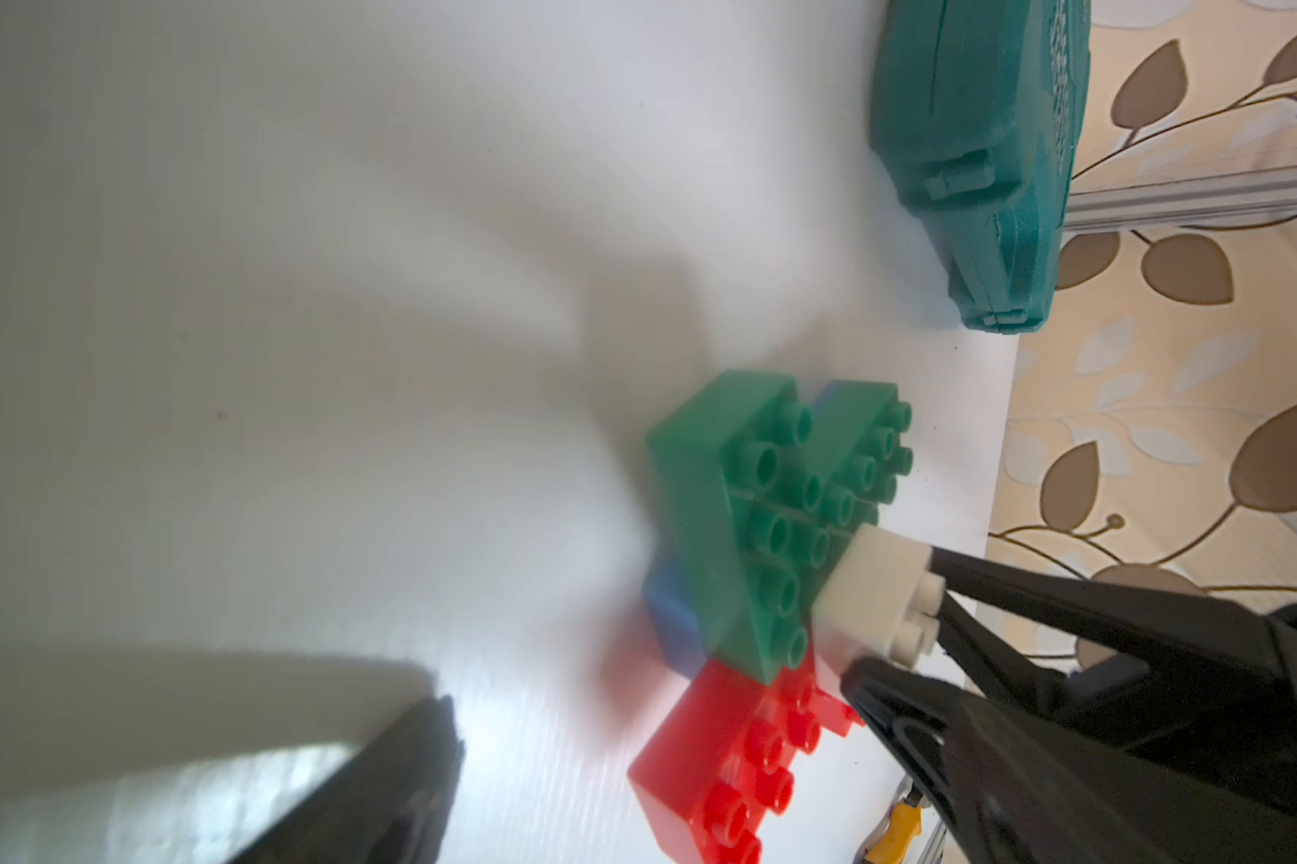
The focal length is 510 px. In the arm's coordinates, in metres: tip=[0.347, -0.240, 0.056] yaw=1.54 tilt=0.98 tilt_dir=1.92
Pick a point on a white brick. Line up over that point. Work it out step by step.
White brick: pixel (873, 593)
Spot straight below the gripper: (563, 651)
Offset right in the picture ≈ 0.055 m
Offset up in the picture ≈ 0.007 m
Picture right, in the arm's axes = (cos(yaw), sin(yaw)) = (cos(1.54), sin(1.54)) = (0.031, 1.000)
Picture up, in the arm's axes = (-sin(yaw), cos(yaw)) = (-1.000, 0.031)
Move = offset right × picture right + offset up × picture up = 0.055 × (0.031, 1.000) + 0.007 × (-1.000, 0.031) = (-0.005, 0.055) m
Target = tip + move = (0.347, -0.240) + (-0.005, 0.055) = (0.342, -0.185) m
Distance to move = √((-0.005)² + 0.055²) = 0.055 m
Lined up before moving (within 0.02 m)? 0.055 ≥ 0.02, so no
